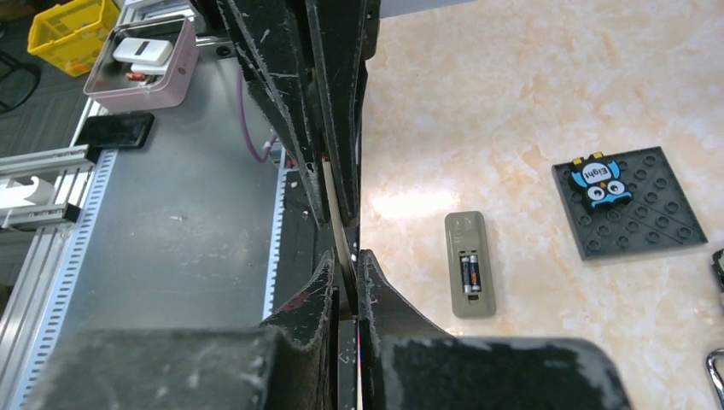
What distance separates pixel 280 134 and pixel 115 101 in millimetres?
719

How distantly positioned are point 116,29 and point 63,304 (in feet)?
1.849

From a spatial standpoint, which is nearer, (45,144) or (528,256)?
(528,256)

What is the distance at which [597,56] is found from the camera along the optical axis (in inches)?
21.32

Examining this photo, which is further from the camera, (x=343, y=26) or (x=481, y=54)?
(x=481, y=54)

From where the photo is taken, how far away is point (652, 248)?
41.7 centimetres

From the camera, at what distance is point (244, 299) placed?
0.511m

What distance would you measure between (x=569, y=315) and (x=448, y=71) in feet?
1.303

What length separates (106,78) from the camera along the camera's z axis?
740 mm

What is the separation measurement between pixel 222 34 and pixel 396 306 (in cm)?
13.6

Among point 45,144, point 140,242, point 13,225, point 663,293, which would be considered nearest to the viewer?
point 663,293

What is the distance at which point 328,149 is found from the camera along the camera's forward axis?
12.4cm

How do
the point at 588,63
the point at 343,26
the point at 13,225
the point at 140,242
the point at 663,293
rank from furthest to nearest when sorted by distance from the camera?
1. the point at 13,225
2. the point at 140,242
3. the point at 588,63
4. the point at 663,293
5. the point at 343,26

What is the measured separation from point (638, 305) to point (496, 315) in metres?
0.152

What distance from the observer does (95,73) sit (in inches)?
28.69

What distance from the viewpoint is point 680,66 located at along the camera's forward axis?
0.506 meters

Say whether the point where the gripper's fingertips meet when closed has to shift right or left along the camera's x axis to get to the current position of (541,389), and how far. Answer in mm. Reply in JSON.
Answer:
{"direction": "right", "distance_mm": 19}

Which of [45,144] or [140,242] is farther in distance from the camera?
[45,144]

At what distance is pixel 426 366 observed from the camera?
3.2 centimetres

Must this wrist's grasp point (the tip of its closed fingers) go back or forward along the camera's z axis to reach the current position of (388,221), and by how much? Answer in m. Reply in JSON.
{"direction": "forward", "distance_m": 0.366}

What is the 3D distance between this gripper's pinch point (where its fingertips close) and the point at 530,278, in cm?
36.5

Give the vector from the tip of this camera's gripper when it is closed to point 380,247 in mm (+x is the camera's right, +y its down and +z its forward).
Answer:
(28, 34, 354)

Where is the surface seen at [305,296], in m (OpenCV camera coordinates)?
(-0.015, 0.023, 0.096)

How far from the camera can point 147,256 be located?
57.6 centimetres

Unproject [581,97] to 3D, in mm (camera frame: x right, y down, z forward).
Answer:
(312, -156, 521)

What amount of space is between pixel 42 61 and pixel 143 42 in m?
2.371

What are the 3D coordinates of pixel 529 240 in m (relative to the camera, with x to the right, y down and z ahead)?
(0.210, 0.041, 0.460)
